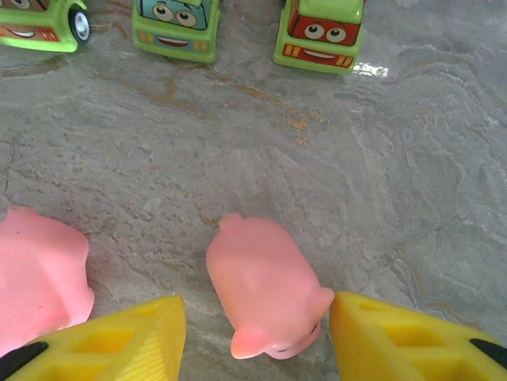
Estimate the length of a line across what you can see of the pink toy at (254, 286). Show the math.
True size: about 2.9 cm
Edge pixels: (219, 297), (312, 270)
Size in pixels = sqrt((312 - 219)^2 + (297 - 270)^2) = 97 px
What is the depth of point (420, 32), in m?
0.123
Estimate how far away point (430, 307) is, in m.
0.113
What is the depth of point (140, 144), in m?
0.116
